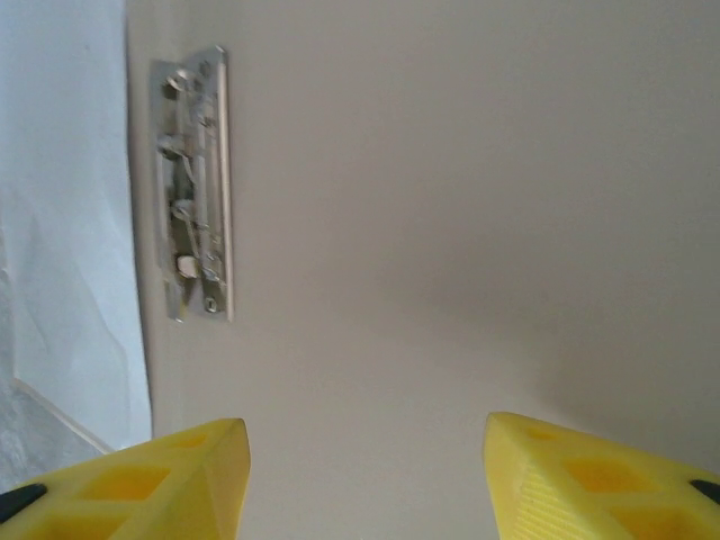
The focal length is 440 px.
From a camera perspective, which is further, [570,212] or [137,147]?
[137,147]

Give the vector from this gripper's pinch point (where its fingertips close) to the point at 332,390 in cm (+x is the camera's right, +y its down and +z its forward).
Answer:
(-1.0, 0.4, 4.9)

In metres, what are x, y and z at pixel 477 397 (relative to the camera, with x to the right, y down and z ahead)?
(0.030, 0.032, 0.112)

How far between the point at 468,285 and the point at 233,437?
0.210ft

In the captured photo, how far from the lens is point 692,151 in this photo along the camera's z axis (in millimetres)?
80

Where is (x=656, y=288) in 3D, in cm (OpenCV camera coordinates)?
(5.8, 0.4, 8.6)

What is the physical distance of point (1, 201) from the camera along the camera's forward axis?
33.0 cm

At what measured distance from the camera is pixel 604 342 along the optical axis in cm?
9.3

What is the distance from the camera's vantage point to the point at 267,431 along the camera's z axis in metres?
0.166

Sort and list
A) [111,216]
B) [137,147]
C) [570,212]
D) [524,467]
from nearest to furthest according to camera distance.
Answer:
[524,467]
[570,212]
[137,147]
[111,216]

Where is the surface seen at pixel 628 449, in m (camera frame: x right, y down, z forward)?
(0.045, 0.030, 0.073)

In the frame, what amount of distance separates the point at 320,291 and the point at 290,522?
9.2cm

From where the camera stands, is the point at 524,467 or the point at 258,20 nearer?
the point at 524,467

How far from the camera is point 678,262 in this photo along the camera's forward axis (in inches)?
3.28

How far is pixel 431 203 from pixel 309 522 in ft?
0.402

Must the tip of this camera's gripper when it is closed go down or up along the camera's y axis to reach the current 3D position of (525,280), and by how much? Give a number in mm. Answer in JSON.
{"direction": "up", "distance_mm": 33}

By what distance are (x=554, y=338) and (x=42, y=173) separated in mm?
307

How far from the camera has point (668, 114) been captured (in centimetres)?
8.2

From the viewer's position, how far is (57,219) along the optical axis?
0.868ft

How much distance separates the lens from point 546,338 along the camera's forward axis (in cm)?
10.0

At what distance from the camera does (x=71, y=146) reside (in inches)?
9.44

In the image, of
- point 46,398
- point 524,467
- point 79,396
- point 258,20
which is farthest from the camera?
point 46,398

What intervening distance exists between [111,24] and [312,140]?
0.138m

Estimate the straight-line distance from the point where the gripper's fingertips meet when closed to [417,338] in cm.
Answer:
3.5

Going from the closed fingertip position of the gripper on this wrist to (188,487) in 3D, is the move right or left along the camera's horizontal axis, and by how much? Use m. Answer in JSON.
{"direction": "left", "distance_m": 0.027}

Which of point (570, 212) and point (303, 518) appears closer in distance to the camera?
point (570, 212)

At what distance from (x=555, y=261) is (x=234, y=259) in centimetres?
11.2
